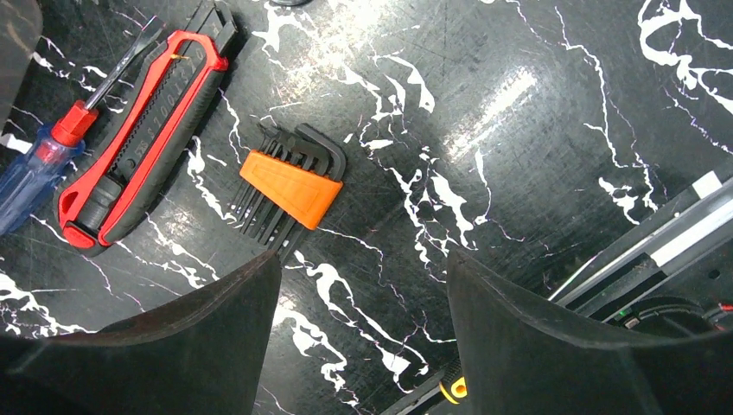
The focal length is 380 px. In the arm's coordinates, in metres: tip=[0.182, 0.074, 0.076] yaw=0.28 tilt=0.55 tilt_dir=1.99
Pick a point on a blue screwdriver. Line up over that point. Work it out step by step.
Blue screwdriver: at (31, 177)
Where the gripper would land: (361, 204)
Offset right in the picture ≈ -0.175 m
Offset up in the picture ≈ 0.018 m
Picture right, in the arm's axes = (cos(yaw), sin(yaw)) = (cos(0.28), sin(0.28)) = (0.961, 0.276)
Picture up, in the arm's axes = (-sin(yaw), cos(yaw)) = (-0.276, 0.961)
Move = offset right * picture right + offset up * picture up = -0.175 * (0.961, 0.276) + 0.018 * (-0.276, 0.961) = (-0.173, -0.031) m
Target = tip + move = (0.182, 0.074) + (-0.173, -0.031) = (0.009, 0.043) m
Length of the move = sqrt((-0.173)^2 + (-0.031)^2) = 0.176 m
Lined up to begin with (within 0.02 m)? 0.176 >= 0.02, so no
